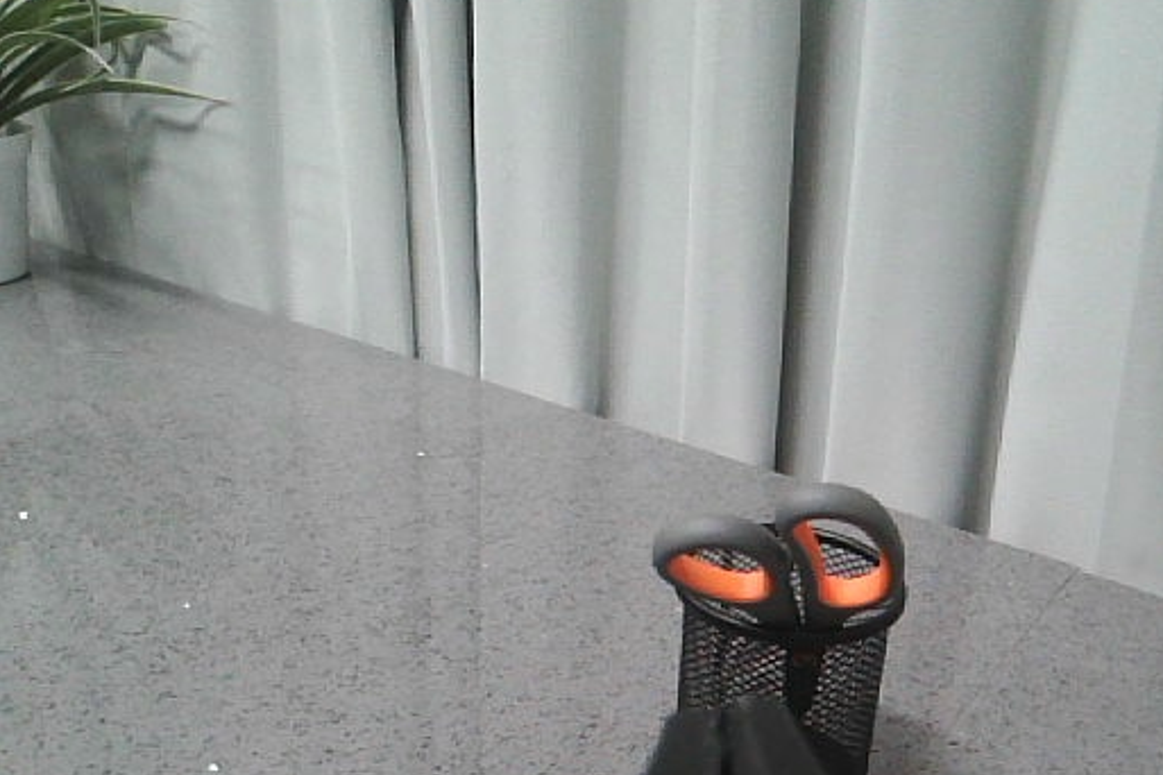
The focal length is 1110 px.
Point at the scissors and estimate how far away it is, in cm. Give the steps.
Position in the image: (737, 565)
Edges: (688, 597), (898, 533)
Size in pixels = √((898 − 688)² + (597 − 533)²) = 220 px
Real size ≈ 7.2 cm
Depth = focal length × real size ÷ size in pixels = 1110 × 7.2 ÷ 220 = 36.3 cm
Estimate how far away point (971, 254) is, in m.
0.660
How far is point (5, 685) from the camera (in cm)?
46.8
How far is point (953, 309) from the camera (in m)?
0.670
